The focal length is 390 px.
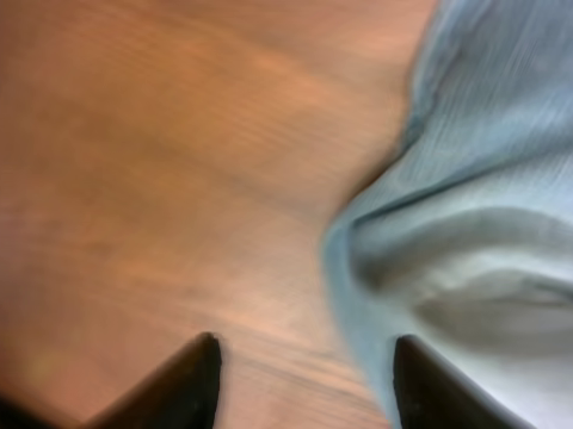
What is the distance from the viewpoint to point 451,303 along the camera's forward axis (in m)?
0.221

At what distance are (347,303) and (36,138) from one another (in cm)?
24.7

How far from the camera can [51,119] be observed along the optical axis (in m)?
0.274

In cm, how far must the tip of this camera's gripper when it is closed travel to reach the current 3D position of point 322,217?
14.2

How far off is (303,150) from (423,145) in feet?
0.217

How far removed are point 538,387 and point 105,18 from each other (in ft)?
1.119

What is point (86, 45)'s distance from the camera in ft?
0.819

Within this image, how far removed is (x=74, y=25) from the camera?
248 millimetres

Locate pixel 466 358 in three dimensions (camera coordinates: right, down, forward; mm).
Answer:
(108, 87, 227)

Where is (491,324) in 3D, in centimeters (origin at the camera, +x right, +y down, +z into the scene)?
(11.9, 6.4, 21.8)

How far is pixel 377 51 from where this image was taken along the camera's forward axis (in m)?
0.197

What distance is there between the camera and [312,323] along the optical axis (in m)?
0.255

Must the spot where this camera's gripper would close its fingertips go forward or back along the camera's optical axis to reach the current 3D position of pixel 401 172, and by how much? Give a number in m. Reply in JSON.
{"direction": "forward", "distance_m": 0.115}

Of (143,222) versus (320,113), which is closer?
(320,113)

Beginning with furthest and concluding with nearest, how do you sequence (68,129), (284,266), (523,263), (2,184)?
1. (2,184)
2. (68,129)
3. (284,266)
4. (523,263)

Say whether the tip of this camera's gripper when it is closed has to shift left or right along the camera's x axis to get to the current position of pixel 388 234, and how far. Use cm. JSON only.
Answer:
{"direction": "right", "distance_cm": 5.5}

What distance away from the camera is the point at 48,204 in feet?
0.978

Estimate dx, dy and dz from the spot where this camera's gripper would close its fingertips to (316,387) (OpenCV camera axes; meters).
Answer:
(0.017, 0.086, 0.173)

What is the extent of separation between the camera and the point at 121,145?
0.262 m

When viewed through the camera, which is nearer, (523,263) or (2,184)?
(523,263)

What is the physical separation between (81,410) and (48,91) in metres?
0.275

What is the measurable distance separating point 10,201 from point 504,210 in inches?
13.72

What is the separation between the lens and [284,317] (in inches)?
10.23

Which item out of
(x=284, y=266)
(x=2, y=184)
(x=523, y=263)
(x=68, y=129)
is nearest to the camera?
(x=523, y=263)

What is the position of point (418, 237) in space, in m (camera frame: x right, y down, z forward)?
(0.075, 0.013, 0.217)

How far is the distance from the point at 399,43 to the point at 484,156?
0.239 feet
